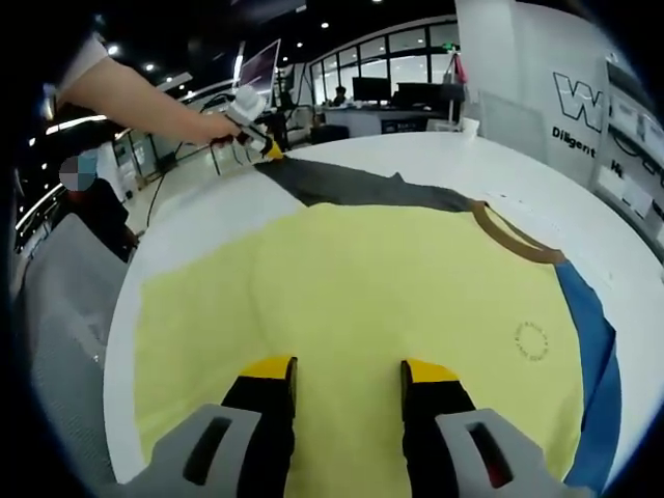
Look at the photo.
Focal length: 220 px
How far from the camera would you say point [442, 188] is? Roughly is fine.
280mm.

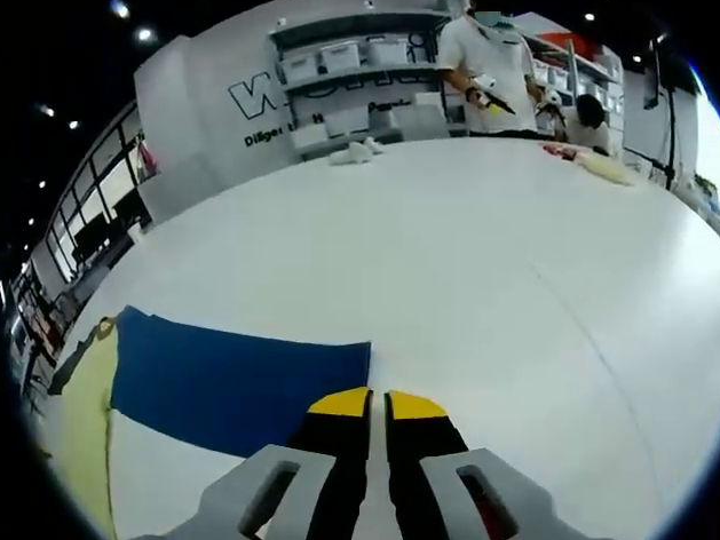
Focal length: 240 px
How far from the camera would you say point [306, 409] is? Roughly is fine.
132mm.

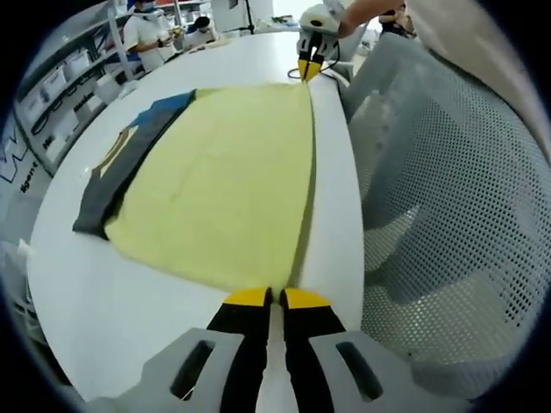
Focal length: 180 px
How far from the camera would you say point [300, 105] is? Roughly is fine.
264mm.

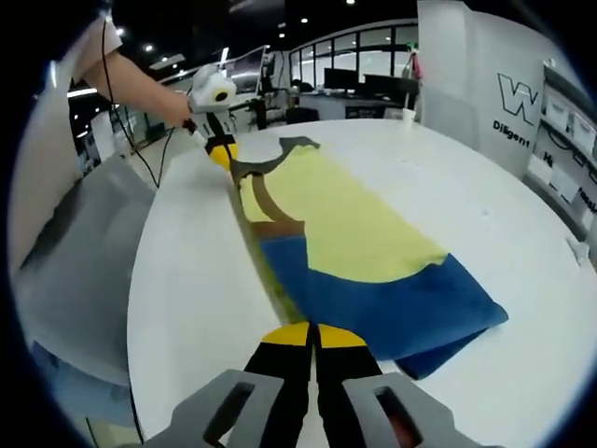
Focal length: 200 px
How far from the camera would you say point [409, 358] is? Roughly is fine.
120mm.

